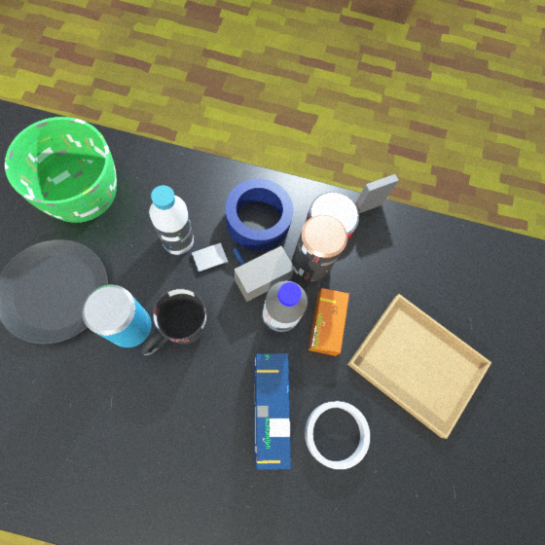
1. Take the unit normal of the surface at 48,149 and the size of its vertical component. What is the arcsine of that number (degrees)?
9
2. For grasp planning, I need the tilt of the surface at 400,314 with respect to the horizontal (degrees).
0
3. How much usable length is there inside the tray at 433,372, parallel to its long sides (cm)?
17
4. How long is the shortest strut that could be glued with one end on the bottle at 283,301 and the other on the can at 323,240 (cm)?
4
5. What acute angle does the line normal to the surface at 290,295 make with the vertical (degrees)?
0
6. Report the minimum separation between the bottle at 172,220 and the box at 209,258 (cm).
1
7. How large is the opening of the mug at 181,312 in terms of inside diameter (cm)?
7
